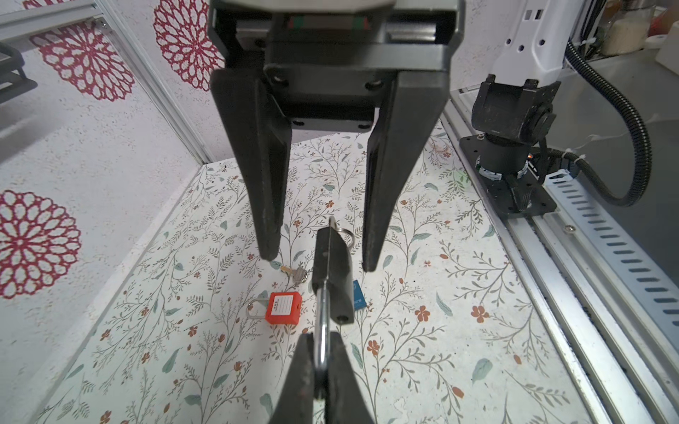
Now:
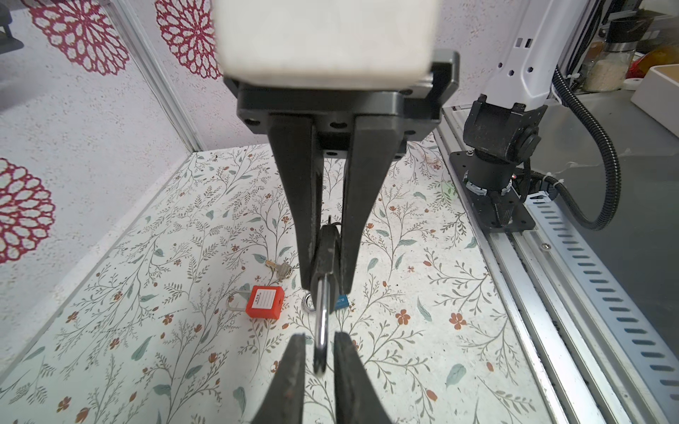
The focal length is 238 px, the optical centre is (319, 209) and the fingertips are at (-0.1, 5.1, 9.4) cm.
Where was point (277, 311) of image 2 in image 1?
[296, 316]
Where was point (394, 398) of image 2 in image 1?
[419, 396]
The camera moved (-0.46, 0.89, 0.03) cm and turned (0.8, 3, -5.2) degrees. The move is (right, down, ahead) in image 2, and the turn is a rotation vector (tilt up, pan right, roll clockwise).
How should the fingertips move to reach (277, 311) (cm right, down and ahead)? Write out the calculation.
Same point in image 1: (296, 316)
Lens distortion: small
Without the rotation = (296, 316) rotated by (-0.8, -3, 5.2) degrees = (273, 318)
Parallax in y = 318 - 311 = 7 px, too small to triangulate
Depth by eye ≈ 33.5 cm
Right of the camera ≈ -5.8 cm
Down from the camera ≈ 13.4 cm
Offset = (right, down, depth) - fingertips = (-5.8, 13.4, 33.5) - (-0.1, 5.1, 9.4) = (-5.7, 8.3, 24.1) cm
Between the fingers? no
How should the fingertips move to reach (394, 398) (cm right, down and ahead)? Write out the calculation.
Same point in image 1: (419, 396)
Lens distortion: small
Without the rotation = (419, 396) rotated by (-0.8, -3, 5.2) degrees = (388, 406)
Parallax in y = 406 - 398 = 8 px, too small to triangulate
Depth by eye ≈ 25.2 cm
Right of the camera ≈ 8.1 cm
Down from the camera ≈ 18.7 cm
Offset = (right, down, depth) - fingertips = (8.1, 18.7, 25.2) - (-0.1, 5.1, 9.4) = (8.2, 13.6, 15.8) cm
Between the fingers? no
